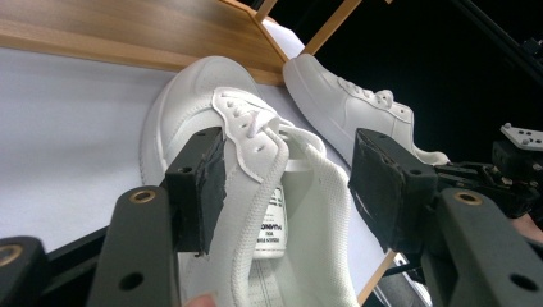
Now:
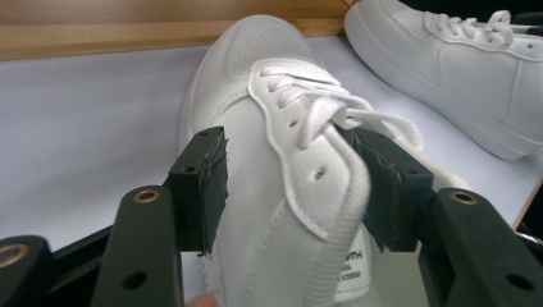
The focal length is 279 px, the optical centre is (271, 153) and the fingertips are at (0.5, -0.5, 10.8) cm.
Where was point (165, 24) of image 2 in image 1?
[140, 48]
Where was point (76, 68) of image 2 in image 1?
[56, 65]
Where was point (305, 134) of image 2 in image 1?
[252, 131]
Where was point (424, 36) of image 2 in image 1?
[337, 87]
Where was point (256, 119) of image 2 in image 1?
[217, 123]
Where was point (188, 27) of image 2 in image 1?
[159, 54]
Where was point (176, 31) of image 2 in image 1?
[148, 55]
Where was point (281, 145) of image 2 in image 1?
[235, 136]
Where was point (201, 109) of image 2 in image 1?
[171, 114]
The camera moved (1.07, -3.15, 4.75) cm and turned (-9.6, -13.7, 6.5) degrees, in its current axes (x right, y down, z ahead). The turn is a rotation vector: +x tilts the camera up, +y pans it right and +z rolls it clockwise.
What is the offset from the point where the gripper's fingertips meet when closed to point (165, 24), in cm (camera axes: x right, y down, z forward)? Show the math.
Same point in image 1: (140, 48)
Lens distortion: small
Without the rotation = (140, 48) rotated by (9.6, 13.7, -6.5) degrees = (195, 15)
Shift in x = 195 - 165 = 30 px
Pixels from centre = 195 - 271 = -76 px
Depth = (focal length * move right - pixels from centre * move ahead) / shift = (279 * 1.07 - (-76) * 4.75) / 30 = (298.53 - (-361)) / 30 = 659.53 / 30 = 22.0 cm
Right of the camera = (x - centre x) * depth / focal length = (165 - 271) * 22.0 / 279 = -8.4 cm
Down from the camera = (y - centre y) * depth / focal length = (24 - 153) * 22.0 / 279 = -10.2 cm
Offset = (right, down, depth) - fingertips = (-8.4, -10.2, 22.0) - (0.5, -0.5, 10.8) = (-8.9, -9.7, 11.2) cm
Is that point where the fingertips would close? no
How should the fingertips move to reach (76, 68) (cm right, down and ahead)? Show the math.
Same point in image 1: (56, 65)
Lens distortion: small
Without the rotation = (56, 65) rotated by (9.6, 13.7, -6.5) degrees = (129, 47)
Shift in x = 129 - 76 = 53 px
Pixels from centre = 129 - 271 = -142 px
Depth = (focal length * move right - pixels from centre * move ahead) / shift = (279 * 1.07 - (-142) * 4.75) / 53 = (298.53 - (-674.5)) / 53 = 973.03 / 53 = 18.4 cm
Right of the camera ~ -13.0 cm
Down from the camera ~ -5.7 cm
Offset = (right, down, depth) - fingertips = (-13.0, -5.7, 18.4) - (0.5, -0.5, 10.8) = (-13.5, -5.2, 7.6) cm
Is that point where the fingertips would close? no
